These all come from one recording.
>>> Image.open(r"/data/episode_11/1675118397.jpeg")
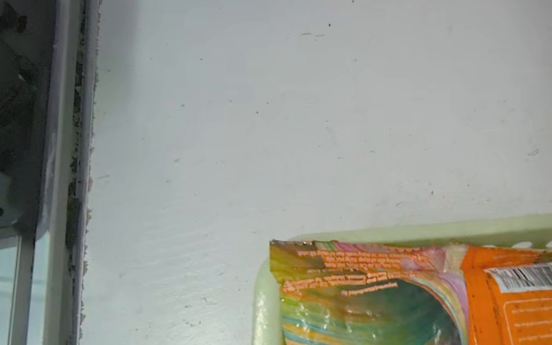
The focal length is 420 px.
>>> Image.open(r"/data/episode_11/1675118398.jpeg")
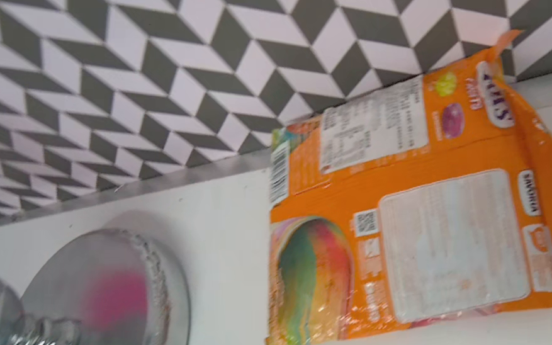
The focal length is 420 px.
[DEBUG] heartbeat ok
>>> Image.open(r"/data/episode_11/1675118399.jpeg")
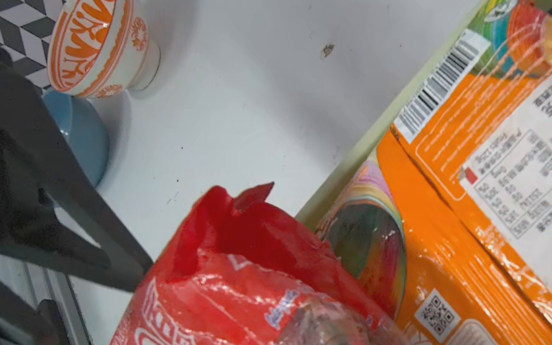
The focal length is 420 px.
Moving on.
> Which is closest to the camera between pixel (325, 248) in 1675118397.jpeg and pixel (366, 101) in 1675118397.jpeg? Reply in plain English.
Of pixel (325, 248) in 1675118397.jpeg and pixel (366, 101) in 1675118397.jpeg, the shallower in depth is pixel (325, 248) in 1675118397.jpeg.
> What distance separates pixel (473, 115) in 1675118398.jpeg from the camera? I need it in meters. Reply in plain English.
Seen from the camera, pixel (473, 115) in 1675118398.jpeg lies at a depth of 0.210 meters.
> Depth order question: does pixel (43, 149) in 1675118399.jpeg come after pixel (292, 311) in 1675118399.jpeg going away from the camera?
Yes
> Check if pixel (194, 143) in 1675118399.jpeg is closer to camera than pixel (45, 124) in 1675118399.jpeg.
No
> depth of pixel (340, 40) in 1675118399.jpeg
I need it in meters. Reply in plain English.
The camera is separated from pixel (340, 40) in 1675118399.jpeg by 0.303 meters.
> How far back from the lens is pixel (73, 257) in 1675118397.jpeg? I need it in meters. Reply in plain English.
Pixel (73, 257) in 1675118397.jpeg has a depth from the camera of 0.272 meters.
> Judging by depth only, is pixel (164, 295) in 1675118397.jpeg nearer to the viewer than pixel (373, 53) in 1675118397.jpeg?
Yes
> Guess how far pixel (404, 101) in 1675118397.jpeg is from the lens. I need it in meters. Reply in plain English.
The distance between the lens and pixel (404, 101) in 1675118397.jpeg is 0.277 meters.
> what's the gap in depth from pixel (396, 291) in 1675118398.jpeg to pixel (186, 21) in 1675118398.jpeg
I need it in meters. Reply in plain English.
The depth of pixel (186, 21) in 1675118398.jpeg exceeds that of pixel (396, 291) in 1675118398.jpeg by 0.070 meters.
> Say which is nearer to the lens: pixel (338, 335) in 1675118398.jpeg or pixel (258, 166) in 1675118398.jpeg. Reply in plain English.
When pixel (338, 335) in 1675118398.jpeg and pixel (258, 166) in 1675118398.jpeg are compared by distance to the camera, the closer is pixel (338, 335) in 1675118398.jpeg.
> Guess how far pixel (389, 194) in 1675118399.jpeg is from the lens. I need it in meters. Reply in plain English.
The estimated depth of pixel (389, 194) in 1675118399.jpeg from the camera is 0.146 meters.
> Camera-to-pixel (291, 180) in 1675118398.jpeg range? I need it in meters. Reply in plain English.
Pixel (291, 180) in 1675118398.jpeg is at a depth of 0.262 meters.
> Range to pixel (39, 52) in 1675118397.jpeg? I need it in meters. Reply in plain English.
The depth of pixel (39, 52) in 1675118397.jpeg is 0.343 meters.
